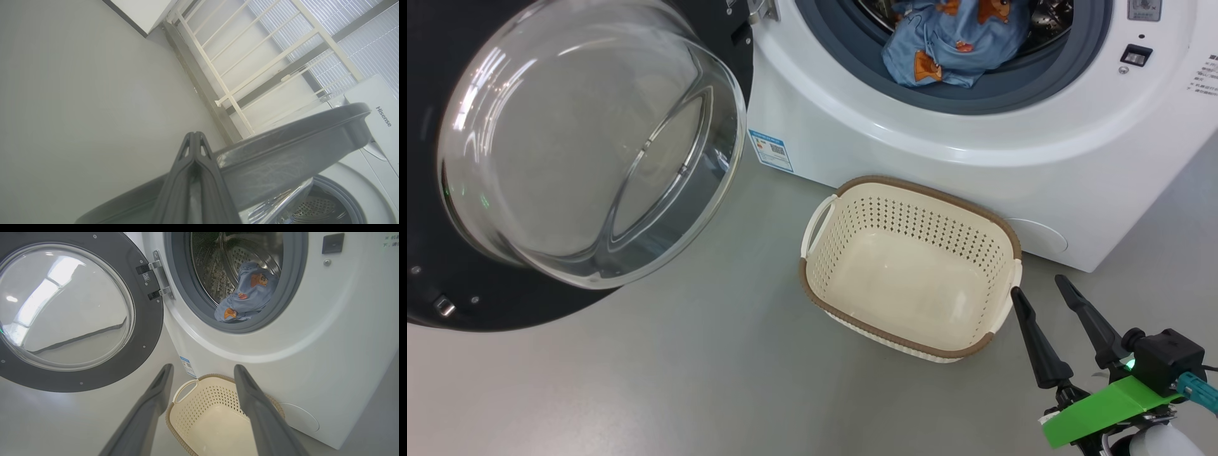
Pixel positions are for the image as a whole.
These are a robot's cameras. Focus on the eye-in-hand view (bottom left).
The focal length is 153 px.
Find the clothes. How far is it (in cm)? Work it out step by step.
Position in the image: (246, 301)
Edge pixels: (233, 321), (263, 268)
Size in the image = √((263 − 233)² + (321 − 268)²) = 61 px
Real size ≈ 14.5 cm
Distance from the camera = focal length × real size ÷ size in the image = 153 × 14.5 ÷ 61 = 36.4 cm
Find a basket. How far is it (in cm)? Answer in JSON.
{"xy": [187, 388], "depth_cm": 51.6}
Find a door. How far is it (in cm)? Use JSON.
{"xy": [146, 335], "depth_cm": 48.4}
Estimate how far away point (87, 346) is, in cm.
41.2
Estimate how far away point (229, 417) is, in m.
0.542
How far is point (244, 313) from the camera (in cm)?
39.5
